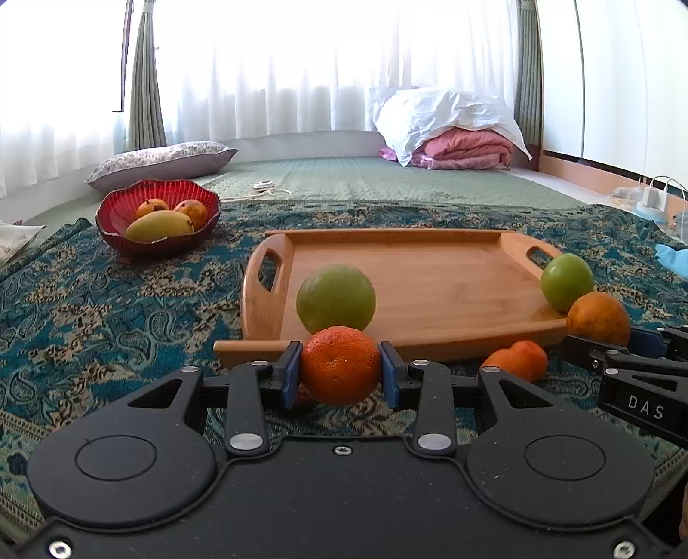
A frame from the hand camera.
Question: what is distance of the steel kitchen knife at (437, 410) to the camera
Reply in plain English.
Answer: I don't see the steel kitchen knife anywhere in the frame.

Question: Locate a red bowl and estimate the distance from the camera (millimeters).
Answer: (129, 241), 375 mm

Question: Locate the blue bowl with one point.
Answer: I can't answer that: there isn't a blue bowl in the photo.

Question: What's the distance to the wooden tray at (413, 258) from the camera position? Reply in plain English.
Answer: 395 mm, roughly.

